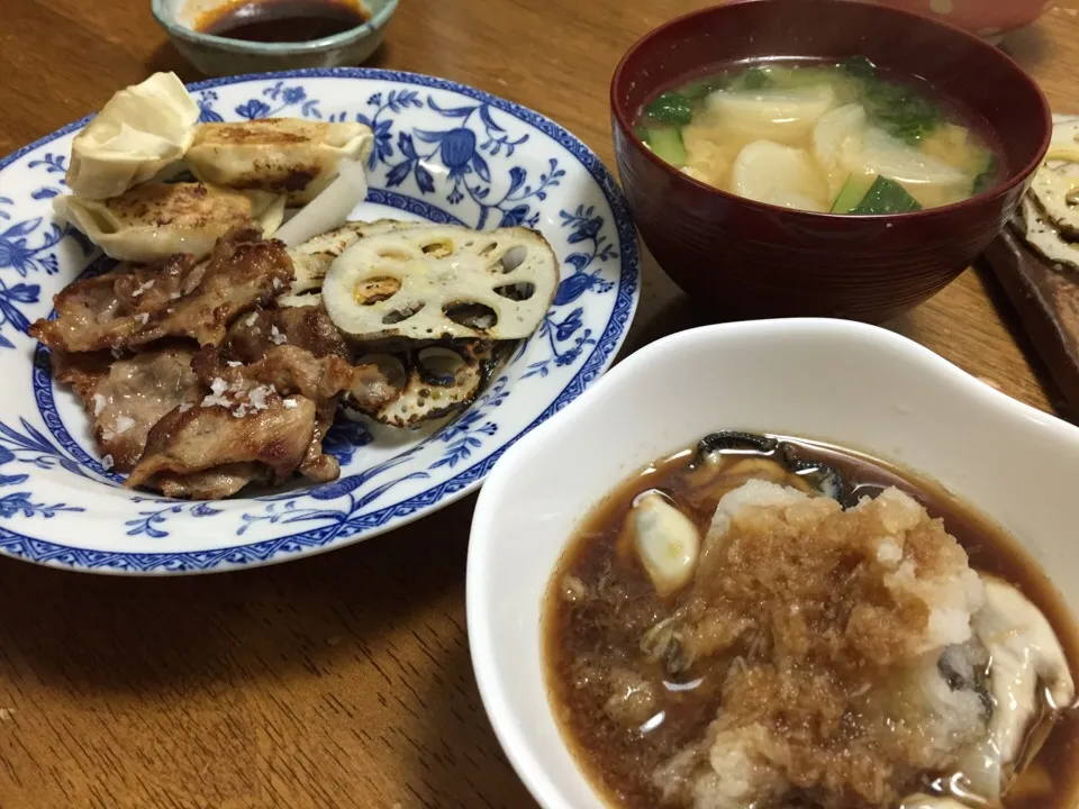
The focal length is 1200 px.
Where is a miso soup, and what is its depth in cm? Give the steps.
Position in the image: (822, 139)
Edges: (640, 119), (997, 156)
Apparent size = √((997 − 640)² + (156 − 119)²) = 359 px
Physical size ≈ 10.9 cm
Depth = focal length × physical size ÷ apparent size = 1200 × 10.9 ÷ 359 = 36.4 cm
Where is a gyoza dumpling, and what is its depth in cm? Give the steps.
Position in the image: (168, 219)
Edges: (62, 217), (282, 210)
Apparent size = √((282 − 62)² + (217 − 210)²) = 220 px
Physical size ≈ 6.8 cm
Depth = focal length × physical size ÷ apparent size = 1200 × 6.8 ÷ 220 = 37.1 cm
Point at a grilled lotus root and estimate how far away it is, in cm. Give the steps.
Position in the image: (442, 284)
Edges: (323, 291), (556, 278)
Apparent size = √((556 − 323)² + (291 − 278)²) = 233 px
Physical size ≈ 6.9 cm
Depth = focal length × physical size ÷ apparent size = 1200 × 6.9 ÷ 233 = 35.5 cm
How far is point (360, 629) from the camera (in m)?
0.298
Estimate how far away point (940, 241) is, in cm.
31.0
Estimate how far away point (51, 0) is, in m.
0.512
